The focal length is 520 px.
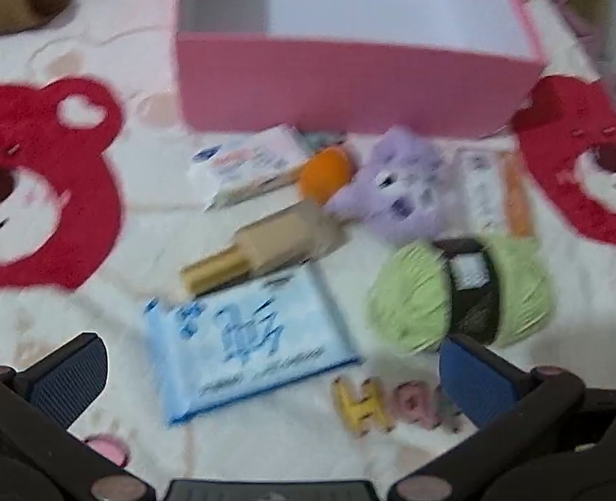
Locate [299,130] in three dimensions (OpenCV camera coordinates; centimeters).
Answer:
(-0.6, -10.0, 42.8)

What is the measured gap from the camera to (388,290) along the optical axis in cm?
34.9

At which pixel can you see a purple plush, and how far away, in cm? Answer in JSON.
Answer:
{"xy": [398, 196], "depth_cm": 39.1}

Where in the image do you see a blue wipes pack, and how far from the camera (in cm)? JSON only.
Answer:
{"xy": [249, 345], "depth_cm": 34.4}

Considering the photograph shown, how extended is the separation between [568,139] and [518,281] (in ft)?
0.772

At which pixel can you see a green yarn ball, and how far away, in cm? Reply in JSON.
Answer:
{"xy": [460, 292], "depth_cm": 32.1}

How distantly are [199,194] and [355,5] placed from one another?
26.3 centimetres

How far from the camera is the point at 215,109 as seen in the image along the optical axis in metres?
0.390

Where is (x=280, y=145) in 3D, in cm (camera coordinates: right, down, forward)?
(-2.1, -8.3, 40.7)

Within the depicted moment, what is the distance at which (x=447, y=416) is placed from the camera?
35.5cm

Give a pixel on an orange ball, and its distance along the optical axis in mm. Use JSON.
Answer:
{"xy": [325, 175], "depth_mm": 388}

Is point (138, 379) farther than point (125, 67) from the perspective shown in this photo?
No

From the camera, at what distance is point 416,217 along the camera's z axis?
1.286 feet

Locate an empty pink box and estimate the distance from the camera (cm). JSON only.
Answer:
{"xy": [352, 86], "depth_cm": 38.2}

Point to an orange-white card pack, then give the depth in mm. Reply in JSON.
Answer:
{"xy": [496, 191], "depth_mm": 428}

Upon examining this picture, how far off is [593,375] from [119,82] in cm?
48.5

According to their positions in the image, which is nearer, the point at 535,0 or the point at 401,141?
the point at 401,141

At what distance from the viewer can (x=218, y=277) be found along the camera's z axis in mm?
360

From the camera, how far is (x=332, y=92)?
1.268 feet

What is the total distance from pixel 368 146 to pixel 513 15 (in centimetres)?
17.8

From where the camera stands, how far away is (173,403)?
12.67 inches

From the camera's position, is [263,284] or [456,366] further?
[263,284]

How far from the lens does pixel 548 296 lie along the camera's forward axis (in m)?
0.337
